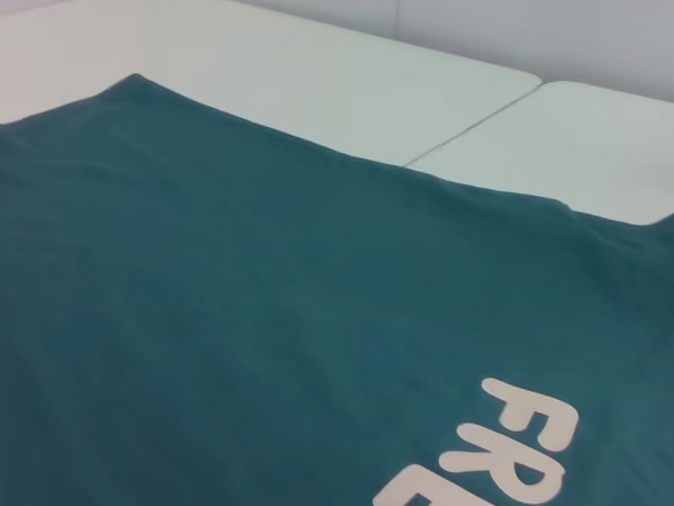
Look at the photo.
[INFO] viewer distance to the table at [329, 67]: 80 cm
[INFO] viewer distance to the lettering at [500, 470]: 34 cm
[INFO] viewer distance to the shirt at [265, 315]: 43 cm
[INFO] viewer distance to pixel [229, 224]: 51 cm
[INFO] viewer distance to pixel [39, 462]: 34 cm
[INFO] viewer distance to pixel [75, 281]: 45 cm
